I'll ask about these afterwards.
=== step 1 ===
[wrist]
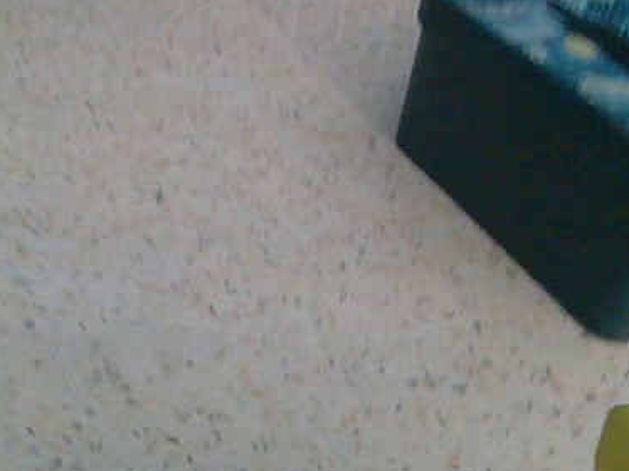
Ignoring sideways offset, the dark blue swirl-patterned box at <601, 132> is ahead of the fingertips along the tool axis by 0.110 m.
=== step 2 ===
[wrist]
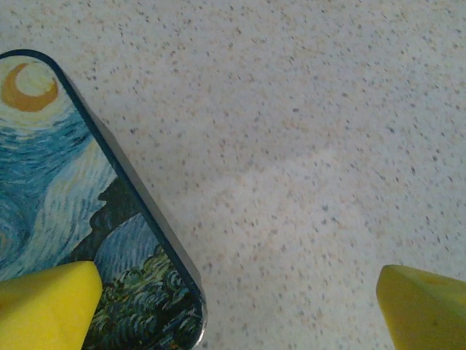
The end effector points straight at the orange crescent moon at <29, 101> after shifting 0.077 m left and 0.050 m up.
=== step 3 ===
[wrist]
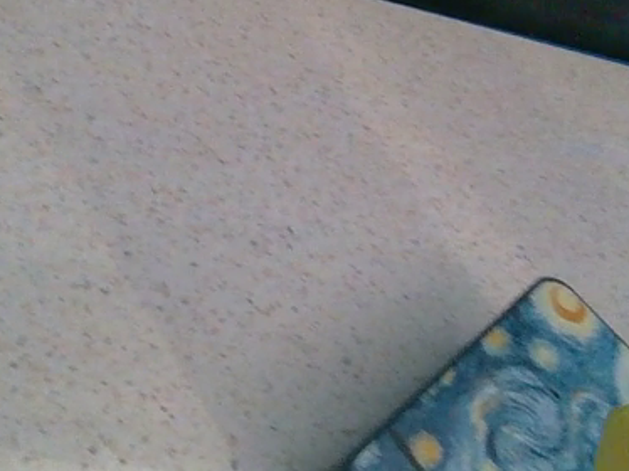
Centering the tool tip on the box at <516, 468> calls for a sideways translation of 0.097 m right.
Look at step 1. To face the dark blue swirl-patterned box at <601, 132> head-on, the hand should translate 0.094 m right and 0.004 m up.
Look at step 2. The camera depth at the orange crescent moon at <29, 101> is 0.103 m.
